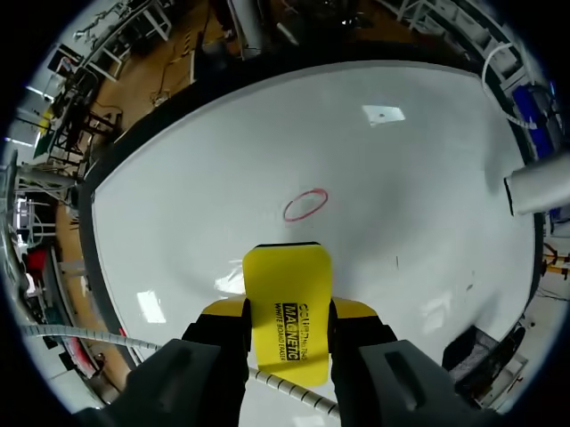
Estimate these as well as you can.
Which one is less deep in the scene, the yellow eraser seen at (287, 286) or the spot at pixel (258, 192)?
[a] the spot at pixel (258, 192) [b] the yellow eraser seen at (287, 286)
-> b
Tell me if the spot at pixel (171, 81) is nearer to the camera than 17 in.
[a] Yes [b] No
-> b
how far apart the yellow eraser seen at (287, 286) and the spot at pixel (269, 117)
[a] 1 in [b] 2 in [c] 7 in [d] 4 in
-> c
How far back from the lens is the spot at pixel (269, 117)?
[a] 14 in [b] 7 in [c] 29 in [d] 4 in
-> b
